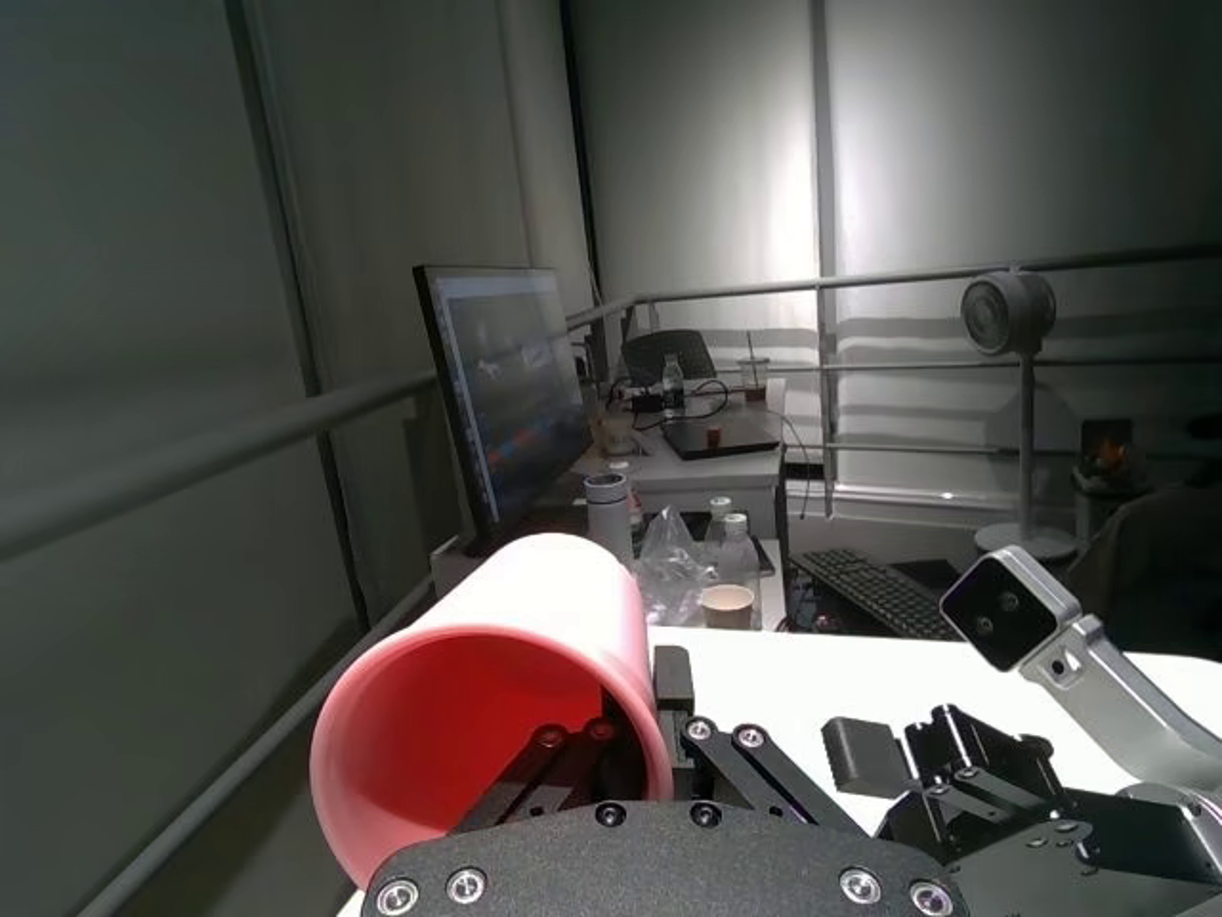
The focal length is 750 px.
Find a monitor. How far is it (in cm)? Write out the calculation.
Location: (499, 333)
Edges: (483, 270), (537, 497)
Span in pixels = √((537 - 483)² + (497 - 270)²) = 233 px
Actual span ≈ 34.6 cm
Distance from the camera = focal length · actual span / span in pixels = 750 · 34.6 / 233 = 111.4 cm
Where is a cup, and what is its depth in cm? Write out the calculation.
Location: (728, 602)
Edges: (700, 605), (750, 608)
Span in pixels = √((750 - 700)² + (608 - 605)²) = 50 px
Actual span ≈ 6.2 cm
Distance from the camera = focal length · actual span / span in pixels = 750 · 6.2 / 50 = 93.0 cm
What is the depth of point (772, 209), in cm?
287.5
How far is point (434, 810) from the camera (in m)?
0.18
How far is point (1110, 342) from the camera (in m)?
2.60
